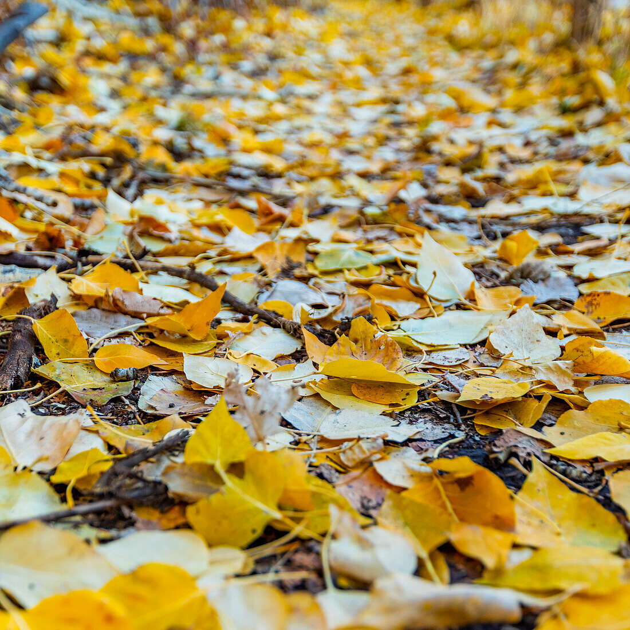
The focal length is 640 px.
**Is the golden cottonwood leaf seen at (467, 493) nearer the camera than the thin stick seen at (207, 284), or is it the reverse?
A: the golden cottonwood leaf
B: the thin stick**
A

**distance camera the fallen leaf seen at (562, 515)
A: 23.1 centimetres
B: 55.2 centimetres
C: 35.7 centimetres
D: 85.3 centimetres**
C

**Pick the nearer of the orange leaf seen at (191, 317) and the yellow leaf seen at (562, 571).
A: the yellow leaf
B: the orange leaf**
A

